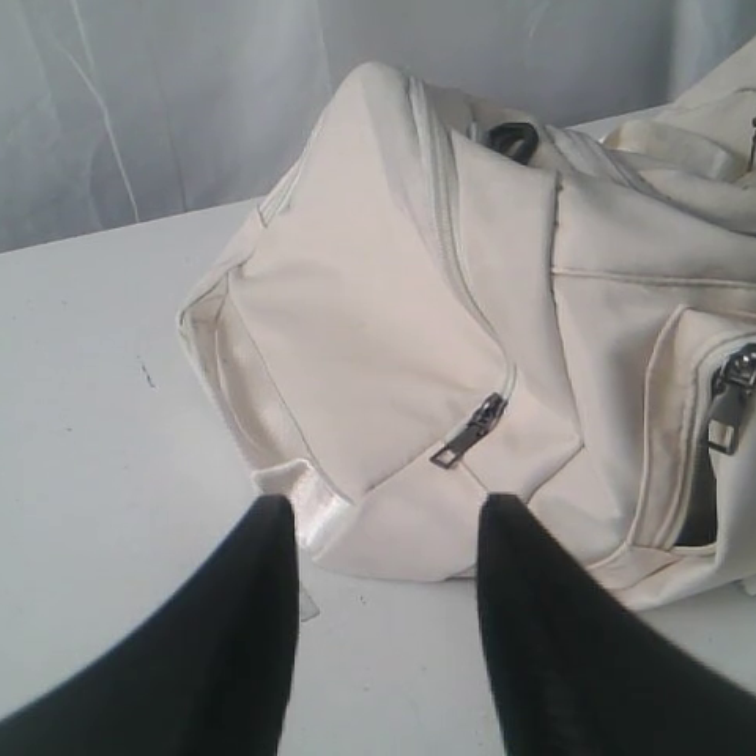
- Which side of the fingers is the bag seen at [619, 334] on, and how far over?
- 7.7cm right.
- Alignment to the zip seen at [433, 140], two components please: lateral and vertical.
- 2.0cm right, 4.1cm up.
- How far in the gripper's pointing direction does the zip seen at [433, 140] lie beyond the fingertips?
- 19.1cm.
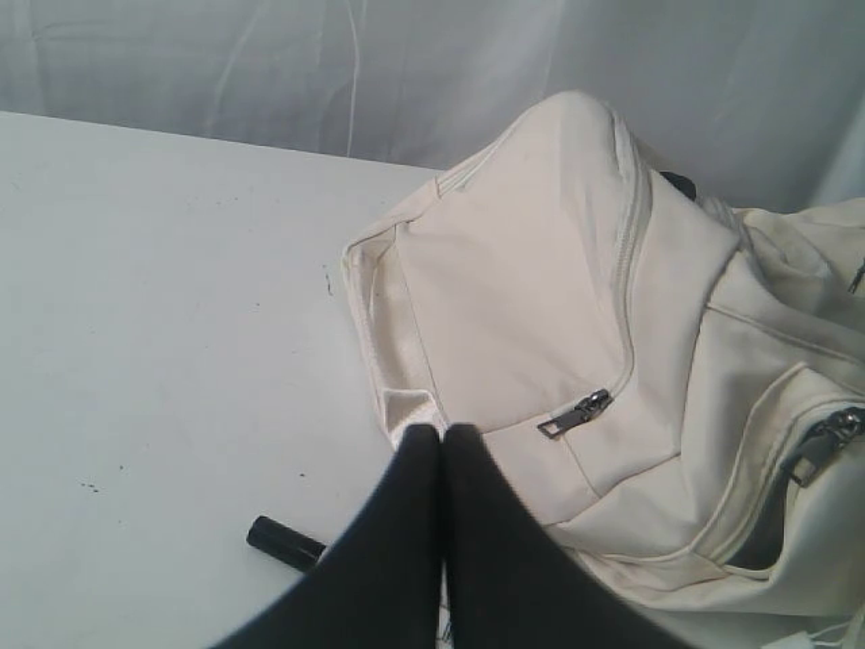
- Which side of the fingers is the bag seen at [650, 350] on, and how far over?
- 8.6cm right.
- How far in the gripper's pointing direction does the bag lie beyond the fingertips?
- 14.0cm.
